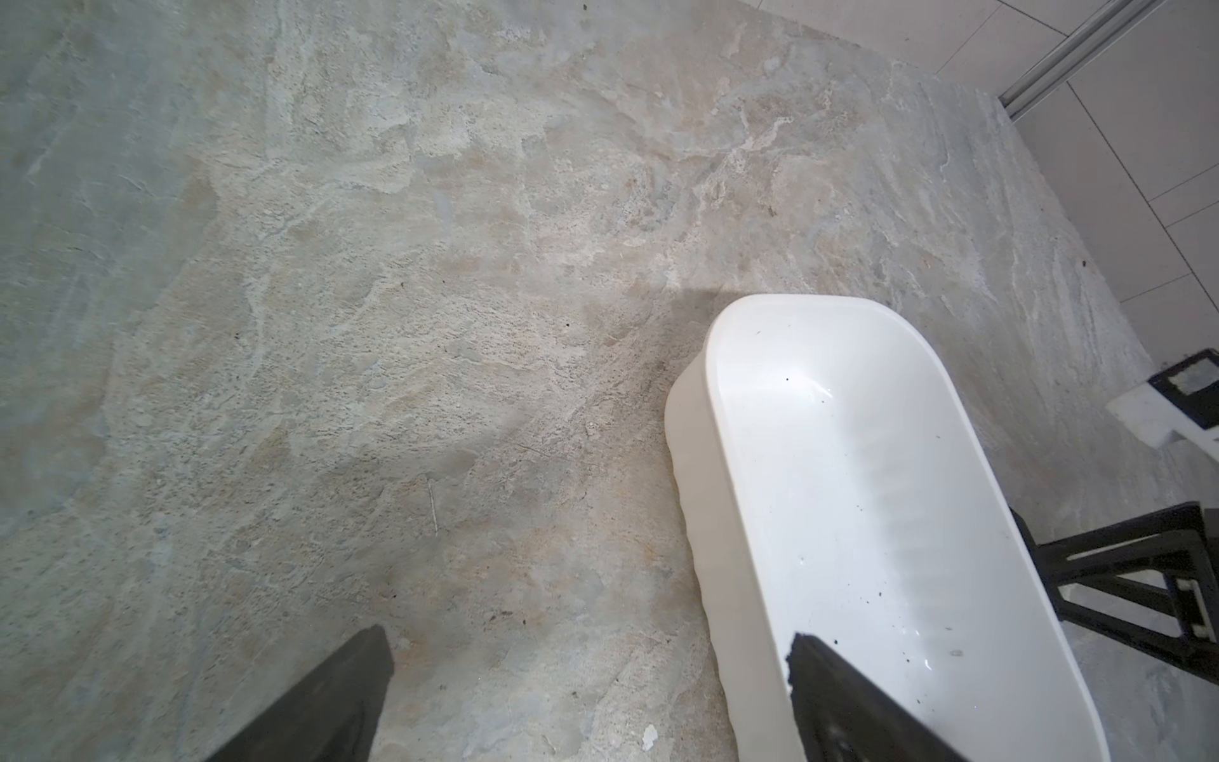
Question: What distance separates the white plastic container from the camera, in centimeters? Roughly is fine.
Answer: Approximately 26 cm.

